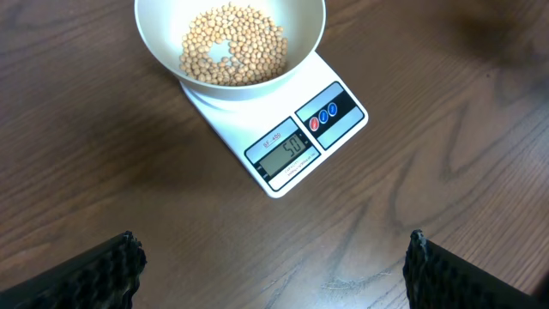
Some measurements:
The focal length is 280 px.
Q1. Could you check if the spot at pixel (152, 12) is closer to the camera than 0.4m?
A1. Yes.

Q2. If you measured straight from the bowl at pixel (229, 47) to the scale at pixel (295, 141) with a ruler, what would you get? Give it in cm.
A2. 12.3cm.

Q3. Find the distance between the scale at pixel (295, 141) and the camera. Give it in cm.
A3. 30.5cm.

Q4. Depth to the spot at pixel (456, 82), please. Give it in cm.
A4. 36.7cm.

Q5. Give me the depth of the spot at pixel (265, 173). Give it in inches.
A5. 11.5in.

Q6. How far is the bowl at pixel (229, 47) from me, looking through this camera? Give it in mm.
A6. 299mm.

